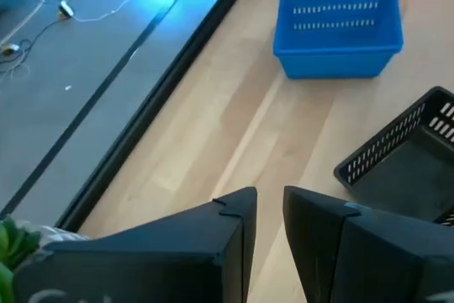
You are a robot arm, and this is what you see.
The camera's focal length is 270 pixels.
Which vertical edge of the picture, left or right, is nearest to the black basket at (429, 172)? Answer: right
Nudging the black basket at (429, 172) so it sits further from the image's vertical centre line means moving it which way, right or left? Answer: right
